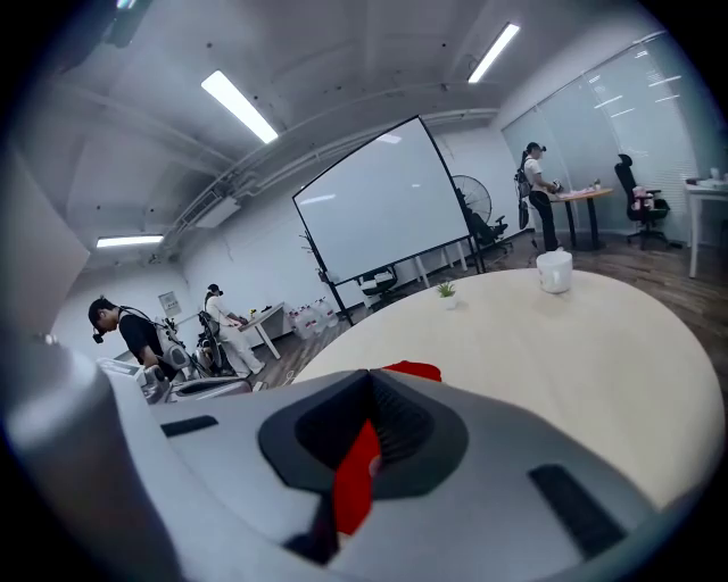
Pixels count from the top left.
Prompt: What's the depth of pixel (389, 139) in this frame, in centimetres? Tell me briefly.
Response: About 95 cm from the camera.

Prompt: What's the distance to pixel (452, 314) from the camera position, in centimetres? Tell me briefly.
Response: Maybe 50 cm.

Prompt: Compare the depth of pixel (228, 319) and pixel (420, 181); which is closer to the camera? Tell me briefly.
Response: Pixel (420, 181).

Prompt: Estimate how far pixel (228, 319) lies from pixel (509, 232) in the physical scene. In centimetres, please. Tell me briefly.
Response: Just about 546 cm.

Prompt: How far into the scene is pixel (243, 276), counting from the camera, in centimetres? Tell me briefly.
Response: About 318 cm from the camera.

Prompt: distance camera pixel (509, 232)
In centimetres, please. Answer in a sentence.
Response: I'd say 300 cm.

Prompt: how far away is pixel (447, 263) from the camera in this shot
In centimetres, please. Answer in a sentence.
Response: I'd estimate 324 cm.

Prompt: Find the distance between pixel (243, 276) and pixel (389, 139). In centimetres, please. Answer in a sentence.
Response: My estimate is 370 cm.

